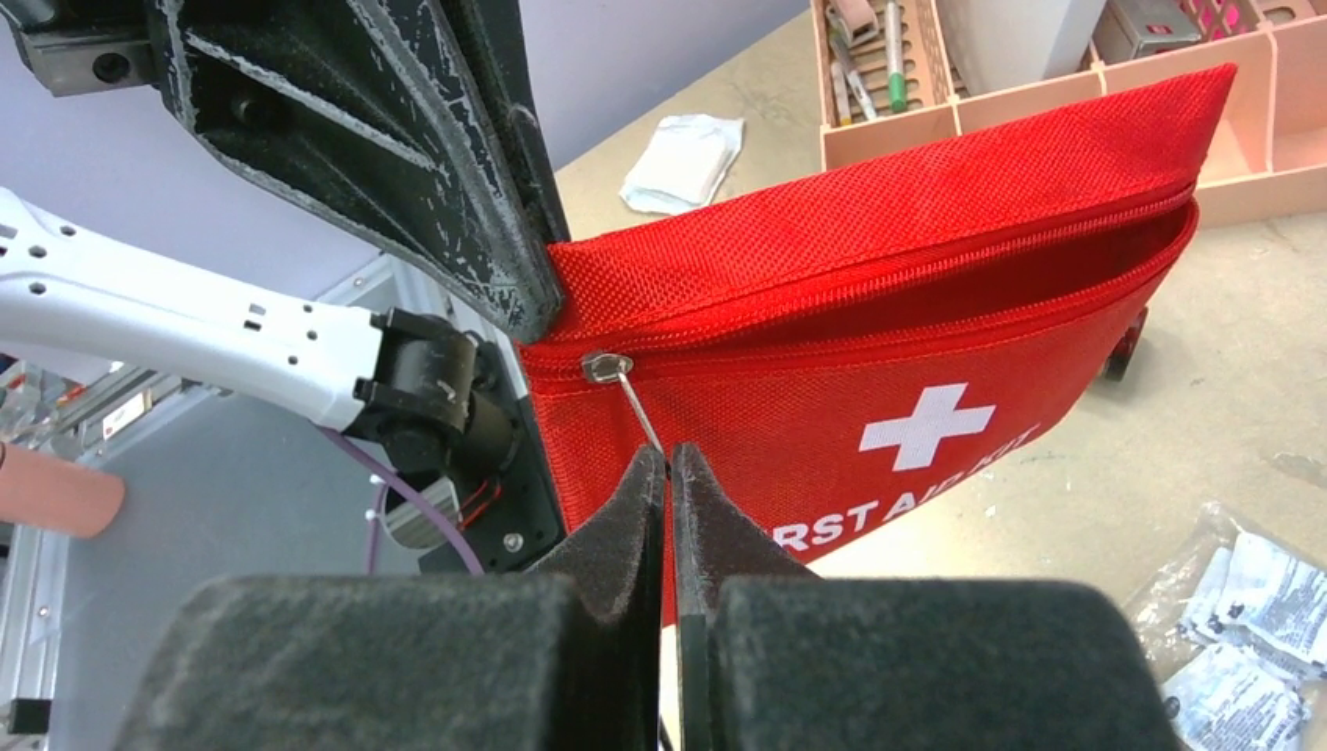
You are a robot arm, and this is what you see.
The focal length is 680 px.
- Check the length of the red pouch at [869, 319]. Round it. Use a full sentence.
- The estimated length of the red pouch at [869, 319] is 0.15m.
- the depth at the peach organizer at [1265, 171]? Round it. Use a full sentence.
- The estimated depth of the peach organizer at [1265, 171] from the camera is 0.38m.
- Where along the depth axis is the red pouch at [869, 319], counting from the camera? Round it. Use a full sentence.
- Seen from the camera, the red pouch at [869, 319] lies at a depth of 0.15m.
